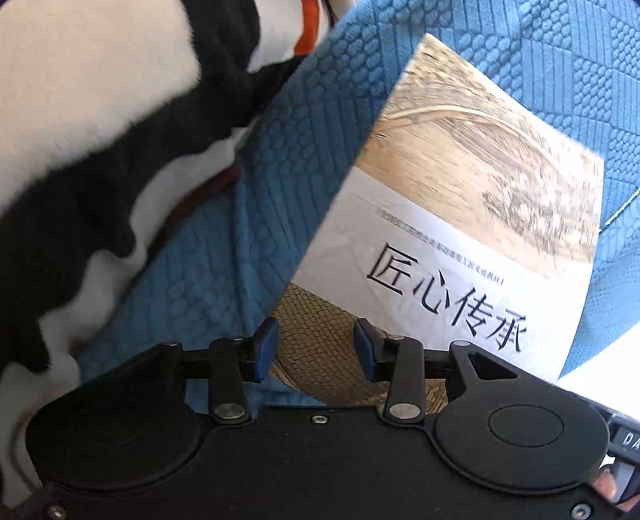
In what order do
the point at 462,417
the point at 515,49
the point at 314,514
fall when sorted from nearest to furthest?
the point at 314,514 → the point at 462,417 → the point at 515,49

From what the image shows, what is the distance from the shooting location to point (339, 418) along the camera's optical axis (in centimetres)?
6.0

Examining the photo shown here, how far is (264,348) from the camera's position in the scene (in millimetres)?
103

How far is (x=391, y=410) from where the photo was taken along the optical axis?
0.061 m

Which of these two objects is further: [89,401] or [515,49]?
[515,49]

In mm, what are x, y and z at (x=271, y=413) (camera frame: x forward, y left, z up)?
(61, 10, -35)

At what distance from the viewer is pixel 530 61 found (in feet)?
0.536

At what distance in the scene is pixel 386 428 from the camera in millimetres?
56

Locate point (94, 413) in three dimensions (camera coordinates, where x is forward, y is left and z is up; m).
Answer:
(0.049, 0.052, -0.037)

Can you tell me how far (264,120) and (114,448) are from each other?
223 millimetres

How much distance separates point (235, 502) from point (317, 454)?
19 mm

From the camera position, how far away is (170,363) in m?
0.080

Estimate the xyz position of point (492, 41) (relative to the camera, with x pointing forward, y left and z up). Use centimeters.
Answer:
(15.9, -13.4, 16.2)

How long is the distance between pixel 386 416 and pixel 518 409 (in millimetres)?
33

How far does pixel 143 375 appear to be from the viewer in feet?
0.246

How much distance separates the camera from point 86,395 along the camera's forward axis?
0.177 ft

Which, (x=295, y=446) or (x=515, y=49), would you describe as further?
(x=515, y=49)

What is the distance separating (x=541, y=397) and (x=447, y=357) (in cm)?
4.1

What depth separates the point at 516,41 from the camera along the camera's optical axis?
15.5 centimetres

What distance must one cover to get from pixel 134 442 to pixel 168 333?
5.34 inches

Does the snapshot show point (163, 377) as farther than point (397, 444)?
Yes

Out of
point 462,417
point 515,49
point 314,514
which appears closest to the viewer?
point 314,514

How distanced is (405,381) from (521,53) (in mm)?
257
